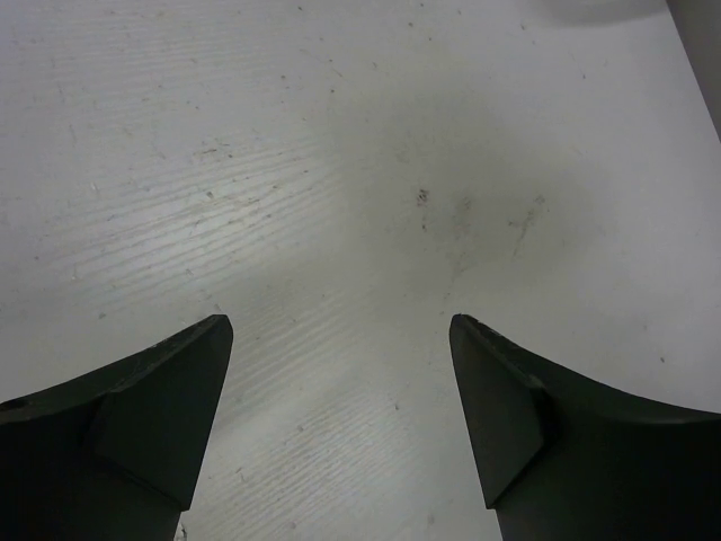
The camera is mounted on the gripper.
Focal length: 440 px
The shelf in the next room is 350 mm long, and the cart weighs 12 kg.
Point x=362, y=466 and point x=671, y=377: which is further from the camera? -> Point x=671, y=377.
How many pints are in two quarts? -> Four pints
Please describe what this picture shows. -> A close view of a mostly bare, pale surface with dark scuffs and specks, with two dark gripper fingers reaching in from the lower corners.
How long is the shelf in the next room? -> The shelf is 350 mm long.
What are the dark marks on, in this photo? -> The dark marks are on the pale surface.
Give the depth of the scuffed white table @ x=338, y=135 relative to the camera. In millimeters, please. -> 231 mm.
